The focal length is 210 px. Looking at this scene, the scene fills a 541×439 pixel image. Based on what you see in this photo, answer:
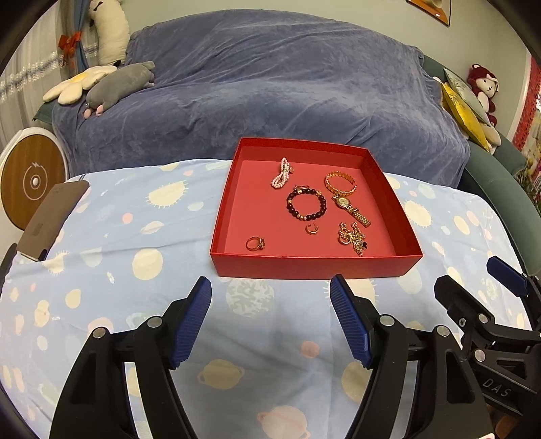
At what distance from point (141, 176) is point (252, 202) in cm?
22.8

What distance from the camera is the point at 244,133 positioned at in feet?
2.338

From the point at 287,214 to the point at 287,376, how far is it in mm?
207

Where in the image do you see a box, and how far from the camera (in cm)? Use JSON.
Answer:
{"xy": [314, 267], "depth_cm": 20.9}

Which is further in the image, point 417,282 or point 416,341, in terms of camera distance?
point 417,282

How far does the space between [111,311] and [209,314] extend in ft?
0.415

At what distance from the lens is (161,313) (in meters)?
0.192

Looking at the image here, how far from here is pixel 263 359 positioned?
173 mm

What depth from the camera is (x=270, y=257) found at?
0.195m

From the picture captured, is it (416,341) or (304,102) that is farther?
(304,102)

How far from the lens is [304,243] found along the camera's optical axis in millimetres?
266

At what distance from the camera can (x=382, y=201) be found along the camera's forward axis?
0.300 metres

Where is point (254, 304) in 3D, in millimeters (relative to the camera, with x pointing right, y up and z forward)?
(-18, -81, 211)

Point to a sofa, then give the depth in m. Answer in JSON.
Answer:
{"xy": [271, 101], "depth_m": 0.671}

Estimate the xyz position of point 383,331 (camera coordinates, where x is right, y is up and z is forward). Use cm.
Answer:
(4.4, -4.1, 6.6)

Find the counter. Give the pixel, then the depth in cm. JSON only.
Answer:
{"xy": [101, 287], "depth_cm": 19.6}

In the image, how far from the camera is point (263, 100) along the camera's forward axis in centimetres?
67.1

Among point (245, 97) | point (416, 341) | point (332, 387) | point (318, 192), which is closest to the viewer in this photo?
point (416, 341)

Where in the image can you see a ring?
(255,243)

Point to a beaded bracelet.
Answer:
[306,205]

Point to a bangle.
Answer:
(340, 183)

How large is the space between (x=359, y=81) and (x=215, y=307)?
1211 millimetres

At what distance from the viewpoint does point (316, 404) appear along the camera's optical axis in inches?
5.60
